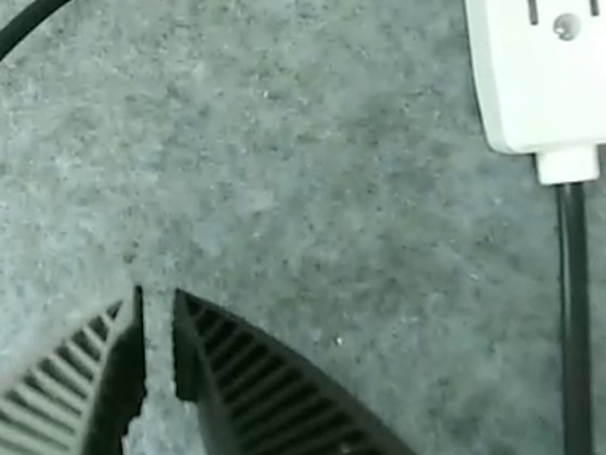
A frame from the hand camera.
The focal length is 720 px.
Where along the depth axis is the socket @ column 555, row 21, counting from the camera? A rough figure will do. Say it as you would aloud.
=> six inches
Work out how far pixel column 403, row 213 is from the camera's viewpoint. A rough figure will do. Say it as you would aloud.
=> seven inches
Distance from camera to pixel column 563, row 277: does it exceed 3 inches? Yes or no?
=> yes
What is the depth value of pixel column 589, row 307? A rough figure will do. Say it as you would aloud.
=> six inches
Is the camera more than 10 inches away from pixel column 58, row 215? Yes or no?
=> no
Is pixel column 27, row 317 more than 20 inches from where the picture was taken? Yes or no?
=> no
